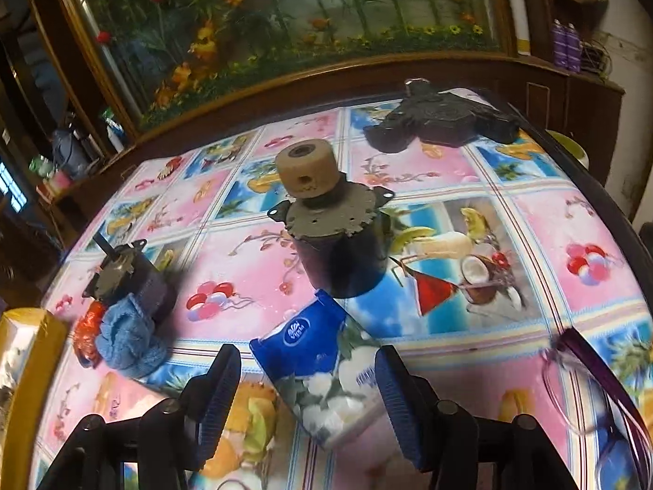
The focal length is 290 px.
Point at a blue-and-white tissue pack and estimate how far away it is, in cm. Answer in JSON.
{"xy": [317, 357], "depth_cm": 14.2}
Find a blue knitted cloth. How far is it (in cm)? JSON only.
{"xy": [128, 345], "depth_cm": 16.8}
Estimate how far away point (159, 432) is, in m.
0.062
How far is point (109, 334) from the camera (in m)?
0.172
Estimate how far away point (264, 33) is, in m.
0.878
